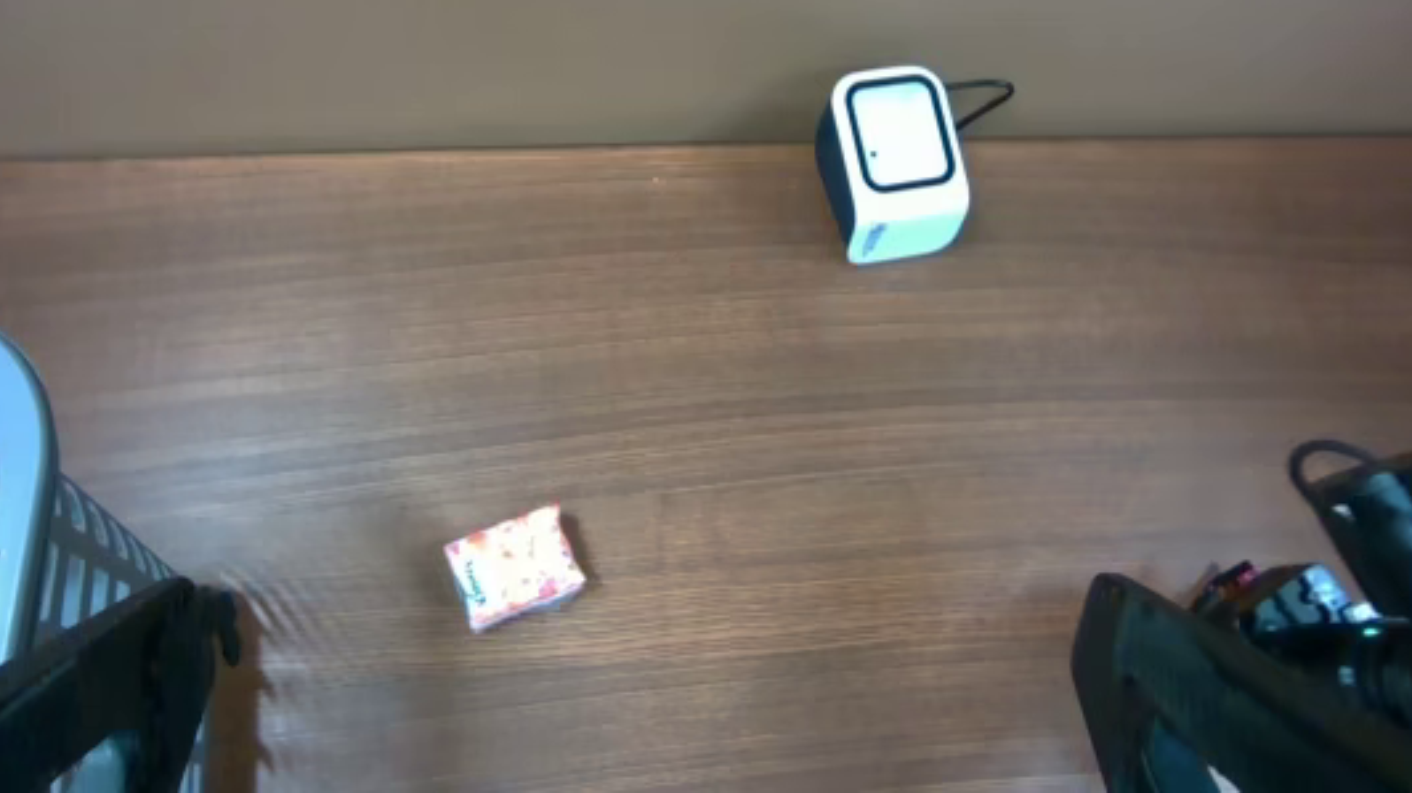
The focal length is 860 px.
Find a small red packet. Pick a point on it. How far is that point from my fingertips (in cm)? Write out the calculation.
Where the fingertips would meet: pixel (638, 622), depth ~ 9.5 cm
Small red packet: pixel (513, 558), depth ~ 50.7 cm
Forward = object depth - fingertip depth = 50.7 - 9.5 = 41.2 cm
Right of the fingertips ~ -7.8 cm
Down from the fingertips ~ 10.8 cm
Total distance = sqrt(forward**2 + right**2 + down**2) = sqrt(41.2**2 + (-7.8)**2 + 10.8**2) = 43.3 cm
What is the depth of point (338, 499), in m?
0.55
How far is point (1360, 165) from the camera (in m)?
0.72
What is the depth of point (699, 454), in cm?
57.7
